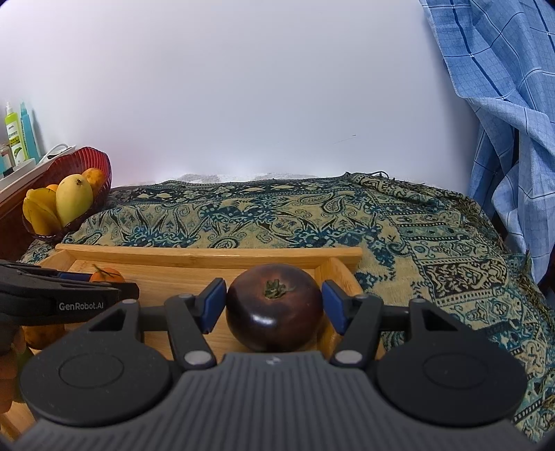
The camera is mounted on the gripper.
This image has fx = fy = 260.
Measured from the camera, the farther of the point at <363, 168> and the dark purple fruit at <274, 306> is the point at <363, 168>.
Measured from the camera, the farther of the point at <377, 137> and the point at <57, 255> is the point at <377, 137>.
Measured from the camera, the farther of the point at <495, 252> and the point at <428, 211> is the point at <428, 211>.
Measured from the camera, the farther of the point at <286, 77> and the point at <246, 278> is the point at <286, 77>.
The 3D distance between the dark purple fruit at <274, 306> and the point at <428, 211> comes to 32.5 cm.
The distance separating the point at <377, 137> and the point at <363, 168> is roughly 7.6 cm.
